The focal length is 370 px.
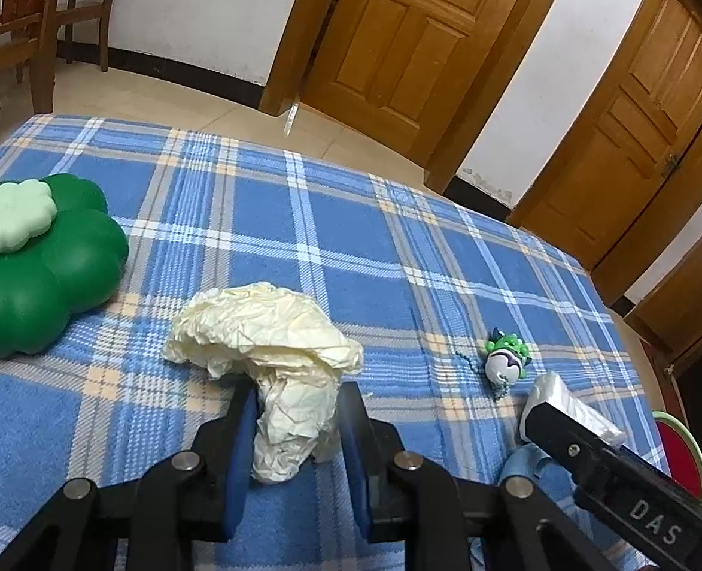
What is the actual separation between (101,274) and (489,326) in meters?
0.21

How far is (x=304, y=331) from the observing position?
0.342 ft

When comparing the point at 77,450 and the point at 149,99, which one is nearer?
the point at 77,450

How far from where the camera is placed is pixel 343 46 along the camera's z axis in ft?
5.35

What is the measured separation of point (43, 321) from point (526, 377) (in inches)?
9.62

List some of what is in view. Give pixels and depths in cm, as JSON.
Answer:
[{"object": "green clover-shaped container", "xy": [26, 266], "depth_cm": 9.2}, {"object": "crumpled cream paper wad", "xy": [270, 344], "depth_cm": 10.0}]

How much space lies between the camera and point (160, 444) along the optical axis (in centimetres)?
10.2

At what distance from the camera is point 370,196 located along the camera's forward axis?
0.866 feet

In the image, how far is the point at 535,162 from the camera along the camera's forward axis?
153.5 centimetres

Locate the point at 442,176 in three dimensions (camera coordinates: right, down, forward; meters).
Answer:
(0.451, -0.523, 1.694)

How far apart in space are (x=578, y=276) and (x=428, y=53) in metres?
1.63

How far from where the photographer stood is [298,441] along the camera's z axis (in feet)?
0.33

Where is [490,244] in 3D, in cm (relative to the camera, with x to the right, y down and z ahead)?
(11.9, -3.5, 29.7)

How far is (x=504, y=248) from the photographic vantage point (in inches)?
12.02

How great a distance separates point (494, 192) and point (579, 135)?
54.4 centimetres

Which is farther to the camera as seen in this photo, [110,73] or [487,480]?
[110,73]

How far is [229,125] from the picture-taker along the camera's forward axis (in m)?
1.43

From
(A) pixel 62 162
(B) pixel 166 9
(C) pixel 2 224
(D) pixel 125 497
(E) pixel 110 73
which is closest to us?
(D) pixel 125 497
